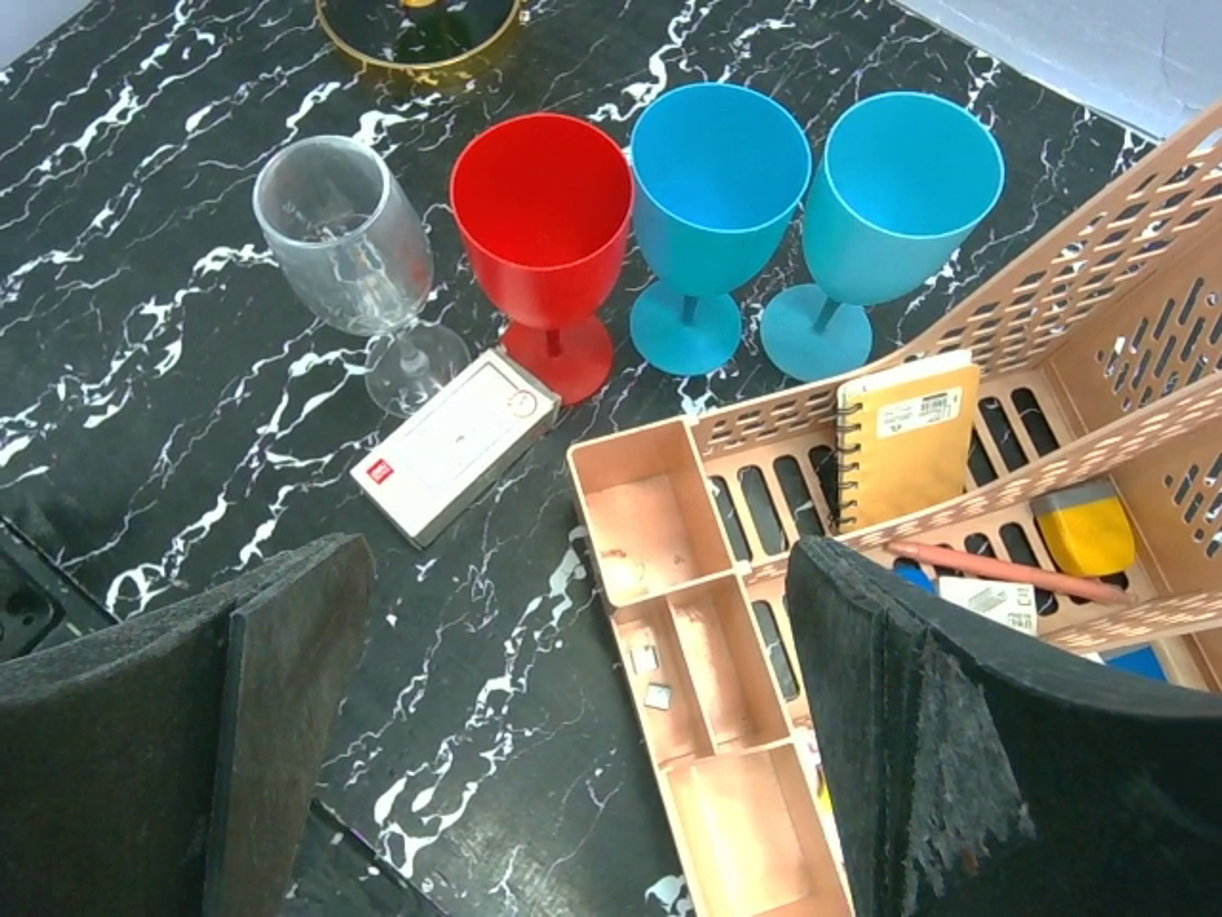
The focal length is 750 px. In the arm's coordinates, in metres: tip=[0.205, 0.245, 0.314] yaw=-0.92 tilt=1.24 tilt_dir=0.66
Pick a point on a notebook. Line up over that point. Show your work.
Notebook: pixel (905, 415)
Where the gripper would land: (601, 677)
Gap right in the image ≈ 0.166 m
Gap up in the image ≈ 0.129 m
Image right, in the arm's axes = (cos(yaw), sin(yaw)) = (cos(-0.92), sin(-0.92)) = (0.606, -0.796)
Image up, in the arm's axes = (-sin(yaw), cos(yaw)) = (0.796, 0.606)
Move = gap right × image right + gap up × image up = 0.166 × (0.606, -0.796) + 0.129 × (0.796, 0.606) = (0.203, -0.054) m
Target = tip + move = (0.205, 0.245) + (0.203, -0.054) = (0.408, 0.191) m
Distance to move = √(0.203² + (-0.054)²) = 0.210 m
Lined up to begin with (within 0.02 m)? 0.210 ≥ 0.02, so no
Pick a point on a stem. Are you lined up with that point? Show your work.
Stem: pixel (821, 316)
Where the gripper would land: (601, 677)
Gap right in the image ≈ 0.142 m
Gap up in the image ≈ 0.220 m
Image right, in the arm's axes = (cos(yaw), sin(yaw)) = (cos(-0.92), sin(-0.92)) = (0.606, -0.796)
Image up, in the arm's axes = (-sin(yaw), cos(yaw)) = (0.796, 0.606)
Move = gap right × image right + gap up × image up = 0.142 × (0.606, -0.796) + 0.220 × (0.796, 0.606) = (0.261, 0.020) m
Target = tip + move = (0.205, 0.245) + (0.261, 0.020) = (0.466, 0.265) m
Distance to move = √(0.261² + 0.020²) = 0.262 m
Lined up (within 0.02 m)? 0.262 ≥ 0.02, so no
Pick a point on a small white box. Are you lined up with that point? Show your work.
Small white box: pixel (430, 469)
Where the gripper would land: (601, 677)
Gap right in the image ≈ -0.096 m
Gap up in the image ≈ 0.112 m
Image right, in the arm's axes = (cos(yaw), sin(yaw)) = (cos(-0.92), sin(-0.92)) = (0.606, -0.796)
Image up, in the arm's axes = (-sin(yaw), cos(yaw)) = (0.796, 0.606)
Move = gap right × image right + gap up × image up = -0.096 × (0.606, -0.796) + 0.112 × (0.796, 0.606) = (0.031, 0.144) m
Target = tip + move = (0.205, 0.245) + (0.031, 0.144) = (0.236, 0.389) m
Distance to move = √(0.031² + 0.144²) = 0.147 m
Lined up (within 0.02 m)? 0.147 ≥ 0.02, so no
